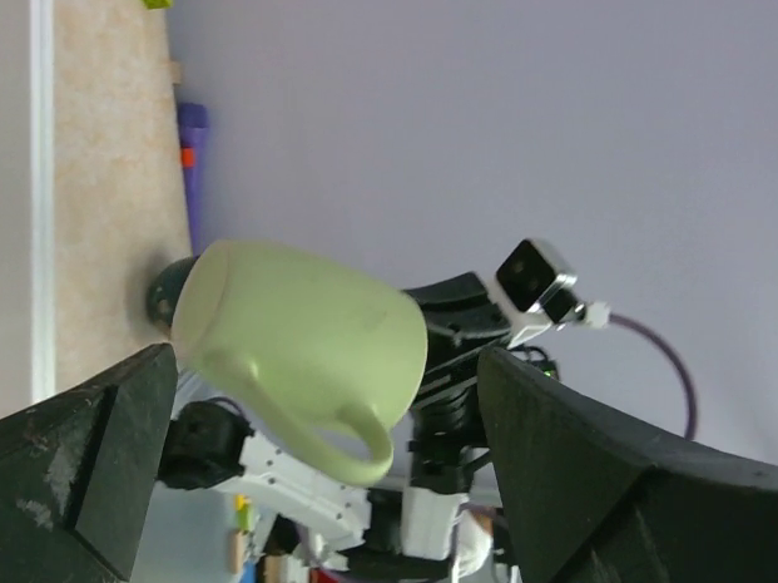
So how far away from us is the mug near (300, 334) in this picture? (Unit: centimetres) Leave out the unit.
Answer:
23.7
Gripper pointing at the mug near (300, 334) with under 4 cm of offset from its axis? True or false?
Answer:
False
